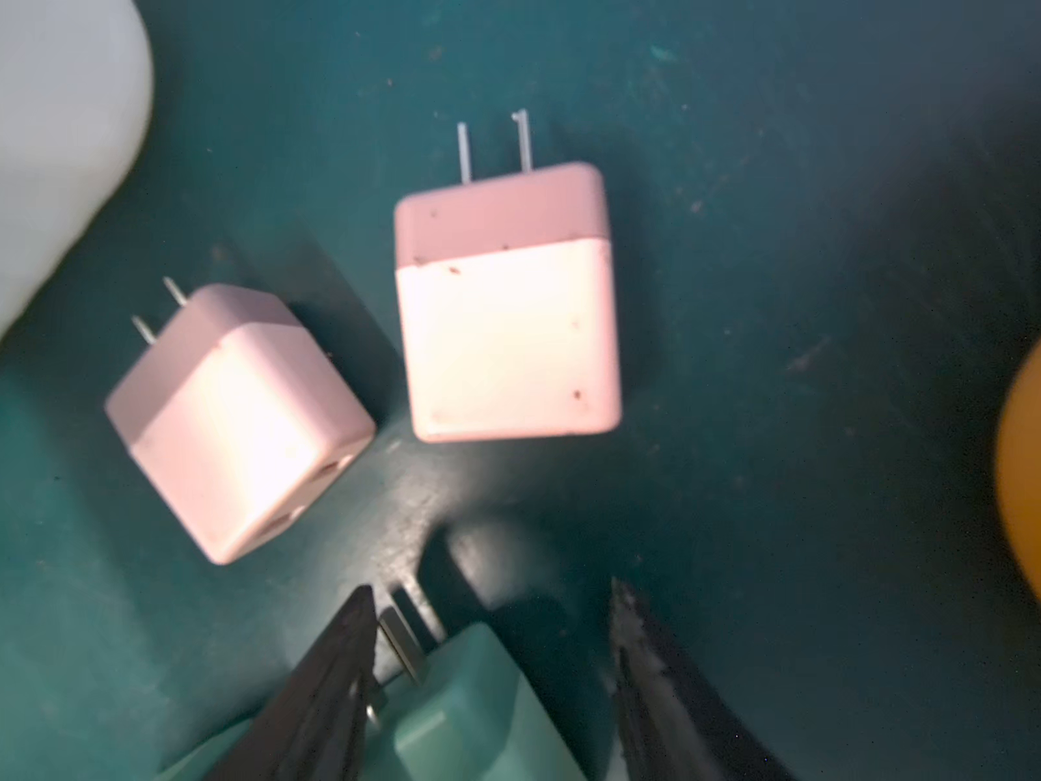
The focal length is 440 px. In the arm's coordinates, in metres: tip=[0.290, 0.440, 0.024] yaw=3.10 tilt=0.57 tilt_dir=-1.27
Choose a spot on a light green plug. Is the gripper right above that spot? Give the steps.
Light green plug: pixel (468, 717)
Spot straight below the gripper: (511, 606)
Error right in the image: about -0.005 m
Error up in the image: about -0.009 m
Image right, in the arm's axes = (cos(yaw), sin(yaw)) = (cos(3.10), sin(3.10)) = (-0.999, 0.042)
Image up, in the arm's axes = (-sin(yaw), cos(yaw)) = (-0.042, -0.999)
Move = error right * image right + error up * image up = -0.005 * (-0.999, 0.042) + (-0.009) * (-0.042, -0.999) = (0.005, 0.009) m
New position = tip + move = (0.290, 0.440) + (0.005, 0.009) = (0.295, 0.449) m
Distance to move = sqrt(0.005^2 + 0.009^2) = 0.010 m
Lined up (within 0.02 m)? 0.010 < 0.02, so yes
